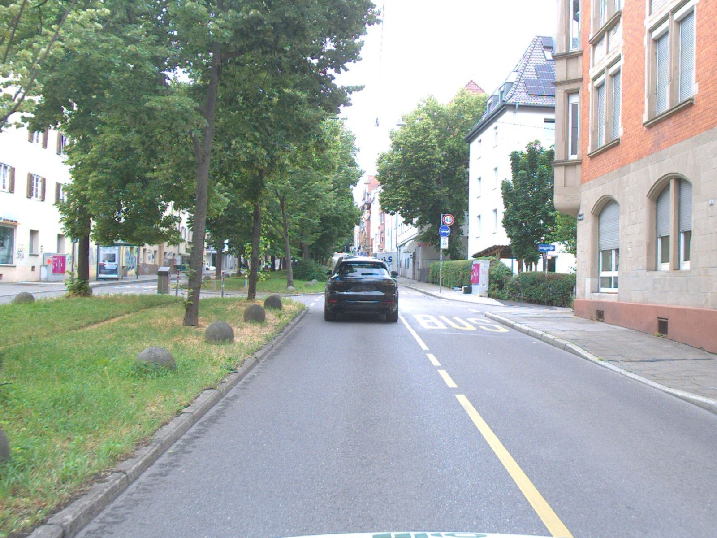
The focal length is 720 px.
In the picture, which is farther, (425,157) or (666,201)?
(425,157)

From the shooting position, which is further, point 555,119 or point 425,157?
point 425,157

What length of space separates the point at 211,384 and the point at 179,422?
5.73 feet

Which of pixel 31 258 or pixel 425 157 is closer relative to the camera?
pixel 31 258

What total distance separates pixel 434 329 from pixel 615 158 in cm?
659

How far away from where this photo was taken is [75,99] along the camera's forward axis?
42.5 ft

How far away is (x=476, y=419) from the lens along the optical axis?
7329 millimetres

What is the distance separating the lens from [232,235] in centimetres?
4000

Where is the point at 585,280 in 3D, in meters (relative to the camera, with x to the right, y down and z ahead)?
(6.79, 0.35, 21.37)

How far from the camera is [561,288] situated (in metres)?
34.8

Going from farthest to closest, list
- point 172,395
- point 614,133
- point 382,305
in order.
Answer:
point 614,133 → point 382,305 → point 172,395

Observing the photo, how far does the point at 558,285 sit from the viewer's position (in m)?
34.8

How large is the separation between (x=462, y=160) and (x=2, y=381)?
56.7 meters

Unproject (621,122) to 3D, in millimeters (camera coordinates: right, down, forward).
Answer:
(6868, -3632, 18559)

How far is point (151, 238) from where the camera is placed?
19505mm

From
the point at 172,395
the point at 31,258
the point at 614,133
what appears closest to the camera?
the point at 172,395

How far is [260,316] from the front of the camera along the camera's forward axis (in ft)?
53.6

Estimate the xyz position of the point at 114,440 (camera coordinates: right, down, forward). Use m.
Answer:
(-1.88, 1.26, 5.69)

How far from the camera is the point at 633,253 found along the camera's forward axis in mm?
17602

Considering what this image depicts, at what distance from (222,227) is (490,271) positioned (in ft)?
46.2

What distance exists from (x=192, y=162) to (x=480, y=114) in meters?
47.9

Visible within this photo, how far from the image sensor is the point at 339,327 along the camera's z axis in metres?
17.4

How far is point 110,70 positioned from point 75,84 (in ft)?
4.48
